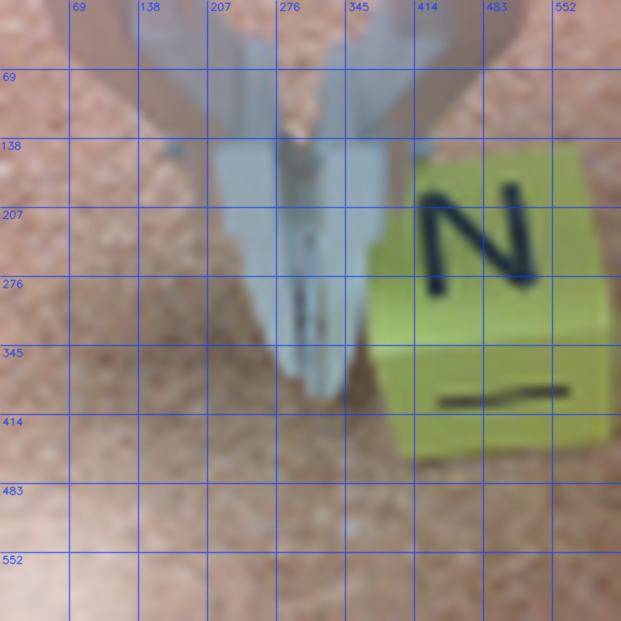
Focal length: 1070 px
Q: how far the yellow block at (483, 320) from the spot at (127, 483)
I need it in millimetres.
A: About 79 mm.
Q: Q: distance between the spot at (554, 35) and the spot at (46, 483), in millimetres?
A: About 136 mm.
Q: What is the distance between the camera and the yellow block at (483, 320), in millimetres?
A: About 219 mm.
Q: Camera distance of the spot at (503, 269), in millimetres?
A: About 223 mm.
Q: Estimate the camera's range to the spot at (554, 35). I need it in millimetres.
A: About 223 mm.
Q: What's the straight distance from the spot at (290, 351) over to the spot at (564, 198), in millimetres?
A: About 71 mm.
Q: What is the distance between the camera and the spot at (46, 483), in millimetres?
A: About 195 mm.
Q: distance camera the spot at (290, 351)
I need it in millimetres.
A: About 243 mm.
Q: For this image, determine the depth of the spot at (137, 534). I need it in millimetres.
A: About 185 mm.
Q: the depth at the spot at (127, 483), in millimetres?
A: About 190 mm.
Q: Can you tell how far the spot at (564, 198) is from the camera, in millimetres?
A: About 213 mm.
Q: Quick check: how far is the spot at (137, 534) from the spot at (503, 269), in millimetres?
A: About 93 mm.
